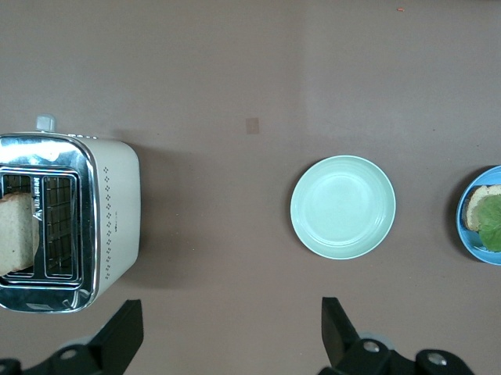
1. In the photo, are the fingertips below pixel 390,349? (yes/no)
No
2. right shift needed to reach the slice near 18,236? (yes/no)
No
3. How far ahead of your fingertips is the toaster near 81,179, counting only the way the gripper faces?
Around 23.4 cm
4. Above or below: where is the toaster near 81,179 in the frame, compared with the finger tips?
Above
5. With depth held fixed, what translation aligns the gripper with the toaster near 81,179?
Left by 21.4 cm, up by 5.7 cm
